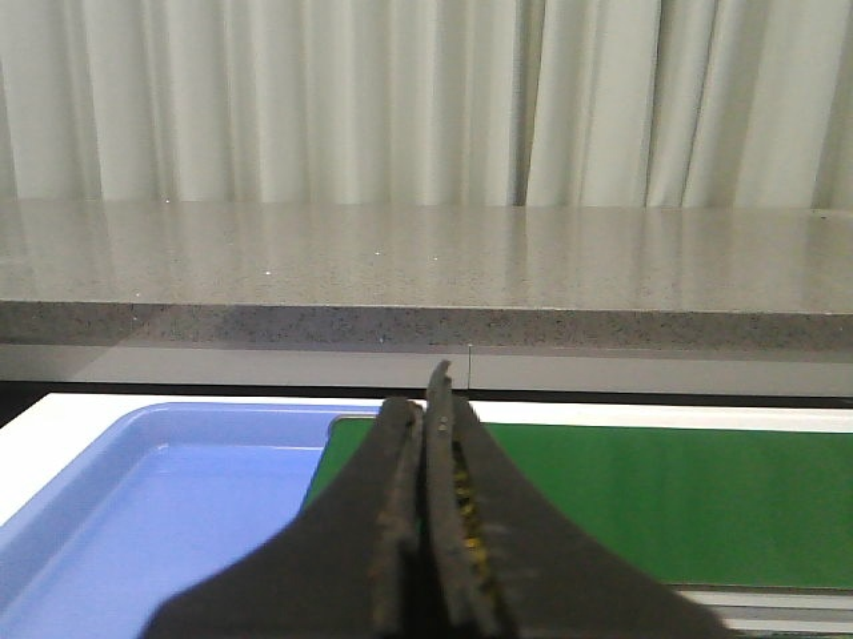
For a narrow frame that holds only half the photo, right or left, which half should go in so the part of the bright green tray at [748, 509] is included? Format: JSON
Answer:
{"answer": "right"}
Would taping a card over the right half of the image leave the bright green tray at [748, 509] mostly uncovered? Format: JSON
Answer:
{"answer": "no"}
